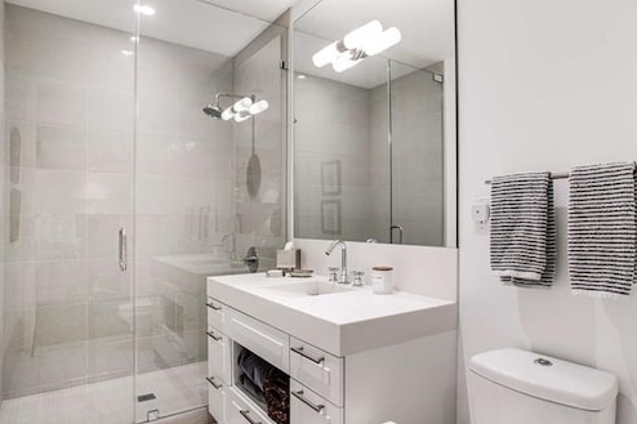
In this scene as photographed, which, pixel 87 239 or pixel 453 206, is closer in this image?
pixel 453 206

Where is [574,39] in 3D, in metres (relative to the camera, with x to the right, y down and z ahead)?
(0.78, -0.52, 1.23)

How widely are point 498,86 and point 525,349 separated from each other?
91 centimetres

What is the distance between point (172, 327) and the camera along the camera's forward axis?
7.89 feet

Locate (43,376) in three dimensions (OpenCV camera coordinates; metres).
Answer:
(-1.43, 0.87, 2.15)

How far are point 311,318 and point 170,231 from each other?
137 centimetres

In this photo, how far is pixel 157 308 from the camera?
94.2 inches

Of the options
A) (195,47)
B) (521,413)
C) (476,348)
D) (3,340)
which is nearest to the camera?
(521,413)

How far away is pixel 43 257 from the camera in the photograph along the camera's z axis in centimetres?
214

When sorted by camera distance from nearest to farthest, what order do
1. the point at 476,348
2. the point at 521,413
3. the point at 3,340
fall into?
the point at 521,413 → the point at 476,348 → the point at 3,340

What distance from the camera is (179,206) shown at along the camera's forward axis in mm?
2437

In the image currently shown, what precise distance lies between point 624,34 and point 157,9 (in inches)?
88.5

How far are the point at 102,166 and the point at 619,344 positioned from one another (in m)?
2.41

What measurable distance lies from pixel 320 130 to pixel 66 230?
1.46 m

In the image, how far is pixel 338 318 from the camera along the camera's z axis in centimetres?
129

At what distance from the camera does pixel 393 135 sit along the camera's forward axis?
1.91m

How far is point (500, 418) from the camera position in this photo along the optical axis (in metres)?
1.14

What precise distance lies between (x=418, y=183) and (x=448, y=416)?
947mm

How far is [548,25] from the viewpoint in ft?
4.26

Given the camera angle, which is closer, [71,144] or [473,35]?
[473,35]

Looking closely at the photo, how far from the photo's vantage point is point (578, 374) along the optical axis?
109 cm

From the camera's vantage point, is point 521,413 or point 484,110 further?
point 484,110

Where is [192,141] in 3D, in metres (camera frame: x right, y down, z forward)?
(-0.75, -0.42, 2.49)
